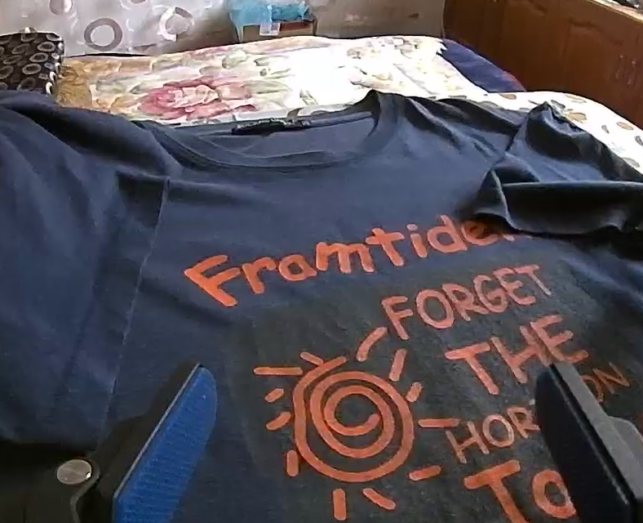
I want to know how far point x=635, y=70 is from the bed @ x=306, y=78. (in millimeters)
1034 mm

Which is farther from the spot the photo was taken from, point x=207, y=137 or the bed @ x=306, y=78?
the bed @ x=306, y=78

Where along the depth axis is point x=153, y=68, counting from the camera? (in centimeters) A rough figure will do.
116 cm

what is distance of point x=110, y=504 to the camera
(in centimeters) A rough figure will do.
7 cm

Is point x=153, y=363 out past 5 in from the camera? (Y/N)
Y

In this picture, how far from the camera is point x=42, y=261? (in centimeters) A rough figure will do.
21 cm

